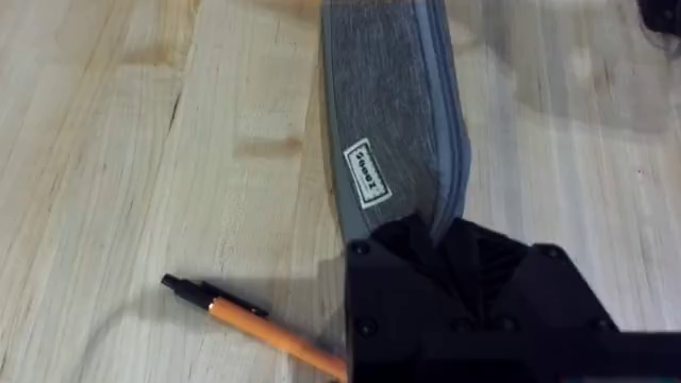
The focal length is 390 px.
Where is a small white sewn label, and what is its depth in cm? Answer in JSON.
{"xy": [375, 192], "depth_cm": 22.2}
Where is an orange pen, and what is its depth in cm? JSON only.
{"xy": [230, 309], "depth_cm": 22.2}
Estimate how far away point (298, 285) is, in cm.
24.0
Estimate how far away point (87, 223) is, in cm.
23.6
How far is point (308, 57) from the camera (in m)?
0.294
